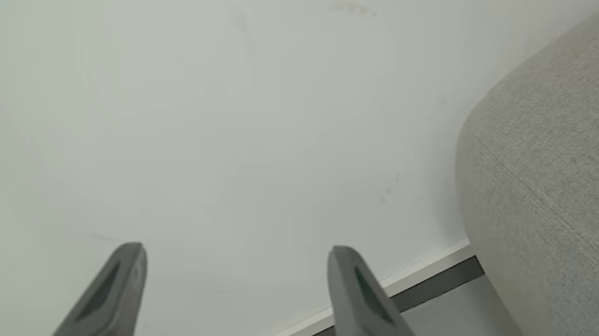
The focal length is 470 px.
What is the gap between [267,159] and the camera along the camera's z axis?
0.60 m

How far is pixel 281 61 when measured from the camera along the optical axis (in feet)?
1.79

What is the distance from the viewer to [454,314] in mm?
683

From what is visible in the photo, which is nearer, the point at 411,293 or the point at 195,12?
the point at 195,12

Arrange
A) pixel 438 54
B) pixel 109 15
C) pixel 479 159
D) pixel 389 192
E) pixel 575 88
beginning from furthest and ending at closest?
1. pixel 389 192
2. pixel 438 54
3. pixel 109 15
4. pixel 479 159
5. pixel 575 88

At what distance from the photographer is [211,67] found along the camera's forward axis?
0.54 metres

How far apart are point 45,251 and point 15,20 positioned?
0.31 meters

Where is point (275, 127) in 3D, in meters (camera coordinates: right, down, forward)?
(-0.032, -0.049, 0.581)

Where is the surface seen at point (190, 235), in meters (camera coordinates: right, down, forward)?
(-0.154, 0.093, 0.634)

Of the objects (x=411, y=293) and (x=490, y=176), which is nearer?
(x=490, y=176)

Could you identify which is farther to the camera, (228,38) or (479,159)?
(228,38)

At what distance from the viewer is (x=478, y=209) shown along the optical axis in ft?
1.35

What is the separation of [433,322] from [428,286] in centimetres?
5.4

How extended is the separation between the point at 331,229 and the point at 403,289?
152 mm

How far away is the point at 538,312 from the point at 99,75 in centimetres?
49.1

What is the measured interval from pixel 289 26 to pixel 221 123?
0.444ft

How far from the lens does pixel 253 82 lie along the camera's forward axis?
55.4 centimetres

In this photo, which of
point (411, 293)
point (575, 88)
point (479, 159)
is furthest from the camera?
point (411, 293)

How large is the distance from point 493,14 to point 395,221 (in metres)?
0.28

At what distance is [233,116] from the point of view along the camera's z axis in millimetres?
569

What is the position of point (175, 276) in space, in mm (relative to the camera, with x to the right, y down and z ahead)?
(-185, 161, 662)

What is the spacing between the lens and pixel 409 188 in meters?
0.64

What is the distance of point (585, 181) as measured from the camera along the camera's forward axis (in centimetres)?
30.5
